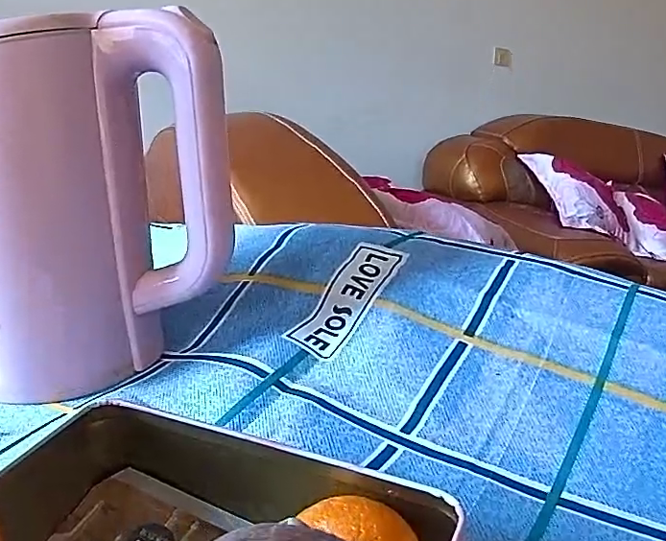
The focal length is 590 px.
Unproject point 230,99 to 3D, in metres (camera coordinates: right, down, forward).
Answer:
(-0.370, -0.667, 2.169)

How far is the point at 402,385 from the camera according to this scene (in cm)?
29.6

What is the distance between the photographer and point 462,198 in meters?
2.304

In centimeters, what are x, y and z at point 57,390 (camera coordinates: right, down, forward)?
(-15.2, 6.1, 29.6)

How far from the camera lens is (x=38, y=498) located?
18.6 centimetres

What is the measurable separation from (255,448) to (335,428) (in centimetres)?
8.3

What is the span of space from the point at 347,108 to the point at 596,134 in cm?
119.2

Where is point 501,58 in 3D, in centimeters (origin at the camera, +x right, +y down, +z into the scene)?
(76.9, -101.1, 254.1)

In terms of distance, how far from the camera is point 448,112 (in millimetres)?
2519

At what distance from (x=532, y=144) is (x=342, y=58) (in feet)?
2.816

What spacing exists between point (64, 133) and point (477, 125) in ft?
8.246

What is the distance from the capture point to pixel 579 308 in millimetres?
320

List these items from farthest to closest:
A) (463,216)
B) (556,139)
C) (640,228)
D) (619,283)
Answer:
(556,139)
(640,228)
(463,216)
(619,283)

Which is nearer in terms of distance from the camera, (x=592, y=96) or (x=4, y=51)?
(x=4, y=51)

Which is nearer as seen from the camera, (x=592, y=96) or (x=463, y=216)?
(x=463, y=216)

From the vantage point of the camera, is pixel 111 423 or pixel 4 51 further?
pixel 4 51

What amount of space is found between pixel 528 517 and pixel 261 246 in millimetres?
266

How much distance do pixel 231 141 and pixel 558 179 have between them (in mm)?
1410

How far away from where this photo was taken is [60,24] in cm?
25.8

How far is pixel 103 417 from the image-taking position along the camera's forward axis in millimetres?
213

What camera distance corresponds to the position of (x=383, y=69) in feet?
7.748

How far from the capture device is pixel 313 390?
11.86 inches

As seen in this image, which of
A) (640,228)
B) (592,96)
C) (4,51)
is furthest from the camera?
(592,96)
